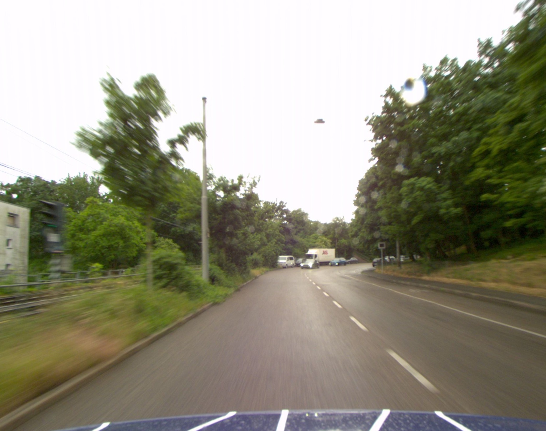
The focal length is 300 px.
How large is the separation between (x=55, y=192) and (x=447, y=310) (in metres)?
59.5

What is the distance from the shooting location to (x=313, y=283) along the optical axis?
1911 centimetres

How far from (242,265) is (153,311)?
42.7ft

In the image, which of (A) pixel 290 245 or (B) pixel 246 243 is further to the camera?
(A) pixel 290 245

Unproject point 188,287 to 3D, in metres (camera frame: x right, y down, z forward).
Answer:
(-2.89, 2.48, 10.11)

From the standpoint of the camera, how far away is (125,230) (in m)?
39.5

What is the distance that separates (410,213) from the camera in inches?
726

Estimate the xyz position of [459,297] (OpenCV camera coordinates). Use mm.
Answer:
(7983, 3476, 12082)

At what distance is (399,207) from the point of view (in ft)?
70.8

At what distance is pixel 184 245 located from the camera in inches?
1995

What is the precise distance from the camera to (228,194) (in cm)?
1777

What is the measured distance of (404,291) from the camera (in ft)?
46.7

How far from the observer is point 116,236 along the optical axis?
39977mm

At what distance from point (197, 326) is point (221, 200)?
1056cm

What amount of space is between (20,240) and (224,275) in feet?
104

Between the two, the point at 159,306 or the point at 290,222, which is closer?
the point at 159,306

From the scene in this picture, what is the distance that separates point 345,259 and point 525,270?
46944 millimetres

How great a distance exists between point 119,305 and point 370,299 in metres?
9.18

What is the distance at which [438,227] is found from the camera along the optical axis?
1866 centimetres

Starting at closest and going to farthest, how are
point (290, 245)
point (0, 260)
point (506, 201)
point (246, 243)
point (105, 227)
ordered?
point (506, 201), point (246, 243), point (0, 260), point (105, 227), point (290, 245)

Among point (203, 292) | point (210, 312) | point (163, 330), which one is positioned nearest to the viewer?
point (163, 330)

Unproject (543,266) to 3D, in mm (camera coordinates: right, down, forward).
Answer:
(11222, 2100, 11731)

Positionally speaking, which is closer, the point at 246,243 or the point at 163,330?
the point at 163,330
